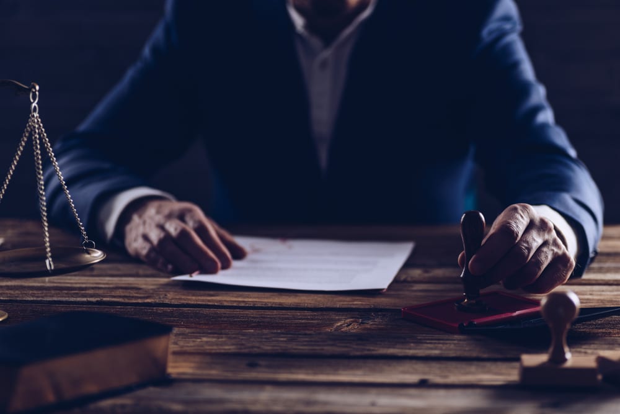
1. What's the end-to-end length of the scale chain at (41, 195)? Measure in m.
~0.136 m
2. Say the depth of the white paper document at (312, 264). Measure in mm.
~1119 mm
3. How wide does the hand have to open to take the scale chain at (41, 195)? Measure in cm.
~0.4 cm
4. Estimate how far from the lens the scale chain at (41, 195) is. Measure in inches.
~37.3 in
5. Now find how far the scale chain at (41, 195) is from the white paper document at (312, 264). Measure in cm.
~29.9 cm
